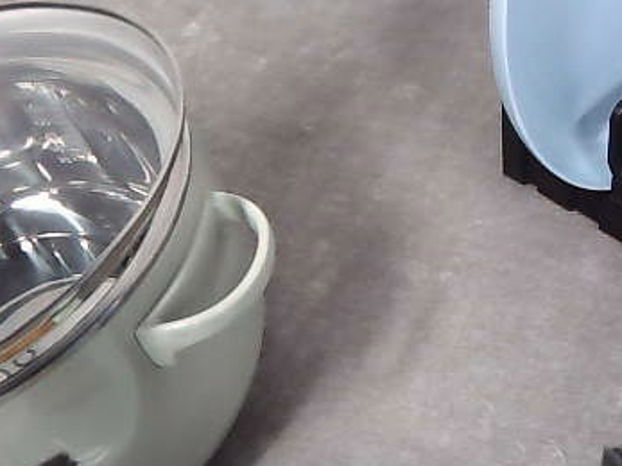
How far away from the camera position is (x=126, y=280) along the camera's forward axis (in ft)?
0.960

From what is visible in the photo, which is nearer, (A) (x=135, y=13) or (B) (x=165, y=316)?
(B) (x=165, y=316)

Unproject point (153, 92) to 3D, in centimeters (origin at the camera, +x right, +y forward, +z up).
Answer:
(-7.0, 37.0, 6.2)

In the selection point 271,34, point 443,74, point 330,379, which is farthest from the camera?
point 271,34

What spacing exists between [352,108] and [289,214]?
100 millimetres

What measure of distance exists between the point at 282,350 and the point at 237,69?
0.835ft

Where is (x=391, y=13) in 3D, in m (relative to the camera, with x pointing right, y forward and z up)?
(0.060, 0.611, 0.162)

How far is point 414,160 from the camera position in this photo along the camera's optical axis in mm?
503

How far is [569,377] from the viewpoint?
1.251 ft

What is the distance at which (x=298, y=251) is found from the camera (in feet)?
1.541

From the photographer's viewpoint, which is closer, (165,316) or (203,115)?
(165,316)

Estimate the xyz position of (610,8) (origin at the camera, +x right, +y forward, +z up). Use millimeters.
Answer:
(153, 418, 114)

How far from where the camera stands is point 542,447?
361 millimetres

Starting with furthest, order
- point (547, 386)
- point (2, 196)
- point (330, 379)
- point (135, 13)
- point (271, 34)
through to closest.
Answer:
point (135, 13) → point (271, 34) → point (2, 196) → point (330, 379) → point (547, 386)

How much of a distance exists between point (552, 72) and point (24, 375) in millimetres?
281

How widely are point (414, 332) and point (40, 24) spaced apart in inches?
9.24

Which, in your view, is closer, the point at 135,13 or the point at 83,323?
the point at 83,323

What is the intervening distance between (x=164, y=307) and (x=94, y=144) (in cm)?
14.4

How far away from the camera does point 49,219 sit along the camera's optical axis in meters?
0.446

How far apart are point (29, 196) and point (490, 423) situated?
0.877 feet

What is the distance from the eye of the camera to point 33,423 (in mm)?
279

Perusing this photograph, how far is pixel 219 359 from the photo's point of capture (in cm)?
33.8

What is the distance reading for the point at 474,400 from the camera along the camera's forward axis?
383mm
